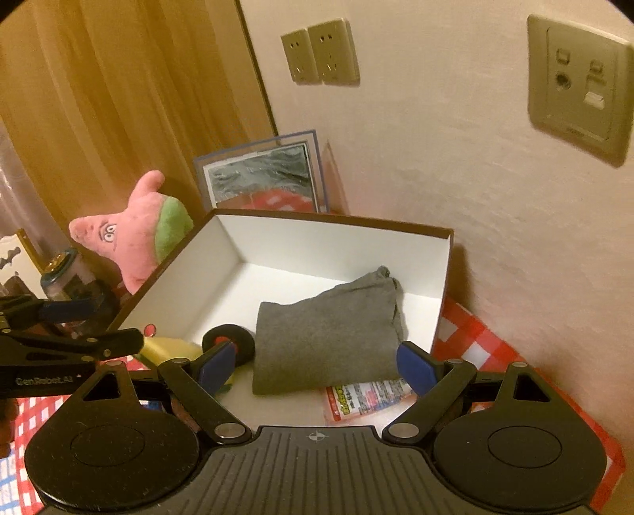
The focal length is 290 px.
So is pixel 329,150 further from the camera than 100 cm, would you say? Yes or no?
no
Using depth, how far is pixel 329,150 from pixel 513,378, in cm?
45.2 cm
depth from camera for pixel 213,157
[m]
0.448 m
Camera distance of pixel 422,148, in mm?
286 mm
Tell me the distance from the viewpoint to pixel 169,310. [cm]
37.2 cm
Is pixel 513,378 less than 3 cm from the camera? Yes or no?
no
